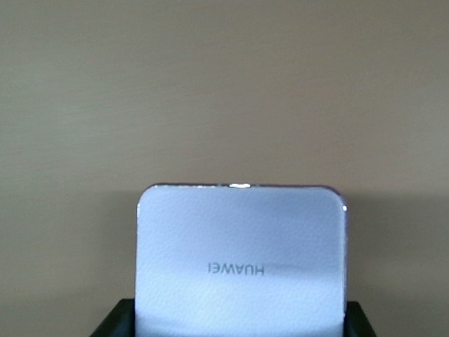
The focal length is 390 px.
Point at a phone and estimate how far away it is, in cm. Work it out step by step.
Location: (241, 301)
Edges: (135, 297), (344, 302)
Apparent size = √((344 - 135)² + (302 - 297)²) = 209 px
Physical size ≈ 7.3 cm
Depth = focal length · physical size / apparent size = 390 · 7.3 / 209 = 13.6 cm
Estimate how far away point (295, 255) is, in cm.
13.5
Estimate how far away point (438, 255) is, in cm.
19.3
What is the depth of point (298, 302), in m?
0.134
